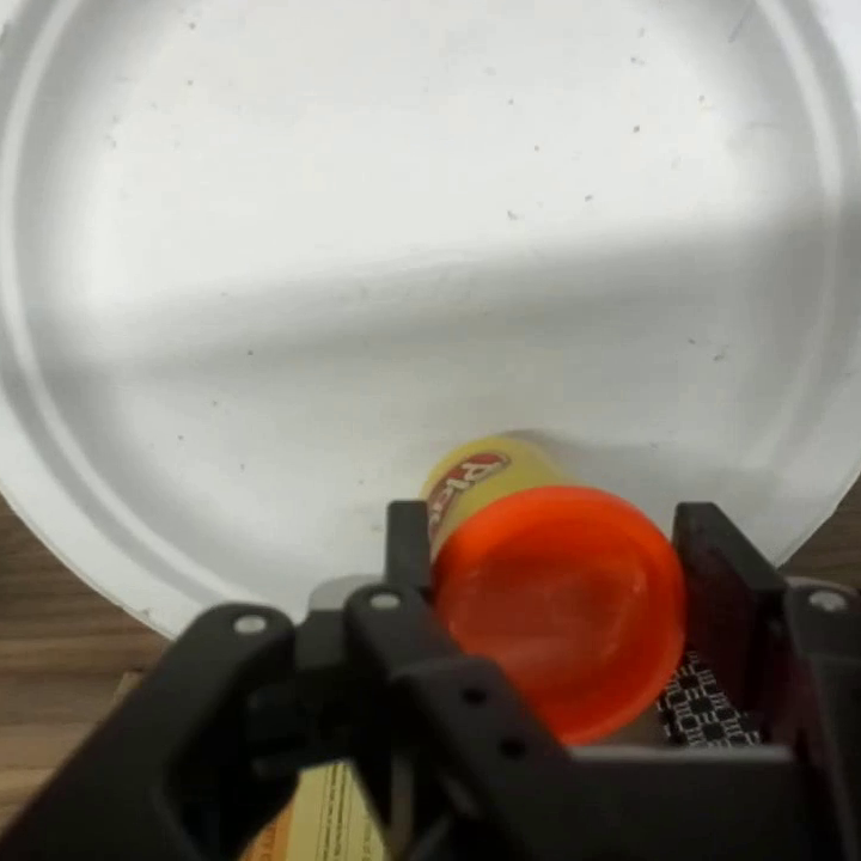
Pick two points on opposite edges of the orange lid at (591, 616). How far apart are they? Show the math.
Physical size ≈ 4.7 cm
Edge pixels: (478, 511), (665, 686)
Size in the image = √((665 − 478)² + (686 − 511)²) = 256 px
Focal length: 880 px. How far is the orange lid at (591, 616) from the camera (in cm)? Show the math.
Distance = focal length × physical size ÷ size in the image = 880 × 4.7 ÷ 256 = 16.2 cm
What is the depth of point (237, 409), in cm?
21.8
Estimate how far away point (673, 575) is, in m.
0.159
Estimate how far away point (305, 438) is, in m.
0.221
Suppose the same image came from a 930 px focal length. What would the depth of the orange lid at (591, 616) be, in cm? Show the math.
Distance = focal length × physical size ÷ size in the image = 930 × 4.7 ÷ 256 = 17.1 cm
